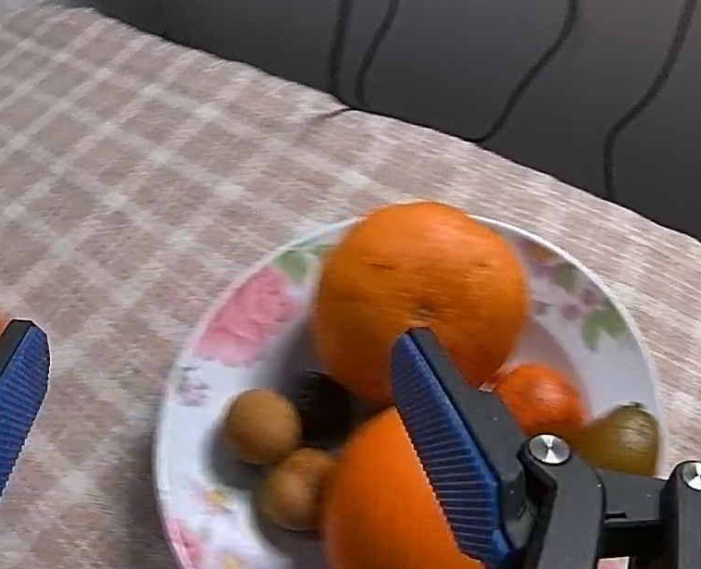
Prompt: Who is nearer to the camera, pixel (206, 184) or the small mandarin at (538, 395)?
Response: the small mandarin at (538, 395)

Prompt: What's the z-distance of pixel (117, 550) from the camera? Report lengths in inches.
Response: around 7.3in

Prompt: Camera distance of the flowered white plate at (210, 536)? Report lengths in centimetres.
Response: around 16.9cm

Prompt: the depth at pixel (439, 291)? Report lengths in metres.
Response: around 0.174m

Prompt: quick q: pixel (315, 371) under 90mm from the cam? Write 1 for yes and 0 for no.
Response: 0

